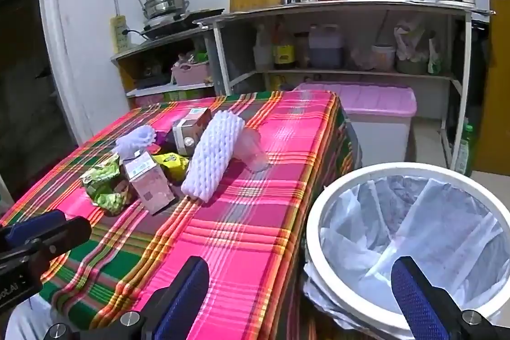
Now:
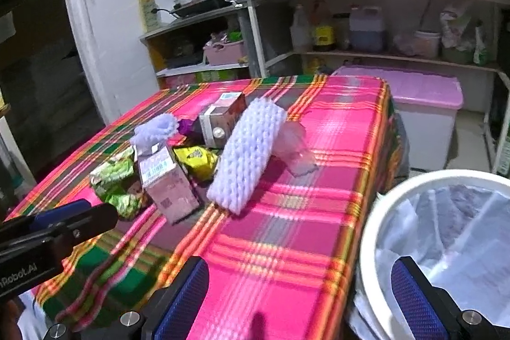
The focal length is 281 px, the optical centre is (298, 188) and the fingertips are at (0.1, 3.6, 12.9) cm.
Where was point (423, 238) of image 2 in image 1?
[369, 225]
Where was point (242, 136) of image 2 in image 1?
[208, 141]
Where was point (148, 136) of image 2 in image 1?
[130, 145]
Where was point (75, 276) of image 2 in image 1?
[68, 263]
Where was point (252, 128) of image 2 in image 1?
[216, 134]
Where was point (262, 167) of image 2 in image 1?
[225, 165]
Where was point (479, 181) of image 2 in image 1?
[415, 171]
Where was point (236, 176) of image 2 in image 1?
[204, 172]
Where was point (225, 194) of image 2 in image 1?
[196, 186]
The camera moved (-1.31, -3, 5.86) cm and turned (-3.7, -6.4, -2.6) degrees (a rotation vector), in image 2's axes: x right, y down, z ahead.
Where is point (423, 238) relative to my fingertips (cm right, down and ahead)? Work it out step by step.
Same point in image 1: (369, 225)
Lens distortion: too large to triangulate
Estimated depth ~ 32.9 cm
Right of the camera ~ 16.0 cm
Down from the camera ~ 6.5 cm
From the fingertips = (right, down, depth) - fingertips = (16.0, 6.5, 32.9) - (0.1, 3.6, 12.9) = (15.9, 2.9, 20.0) cm
Between the fingers? no
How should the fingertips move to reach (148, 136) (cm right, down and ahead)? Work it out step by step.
Same point in image 1: (130, 145)
Lens distortion: too large to triangulate
Estimated depth ~ 27.9 cm
Right of the camera ~ -16.8 cm
Down from the camera ~ -5.8 cm
From the fingertips = (right, down, depth) - fingertips = (-16.8, -5.8, 27.9) - (0.1, 3.6, 12.9) = (-16.9, -9.4, 15.0) cm
Between the fingers? no
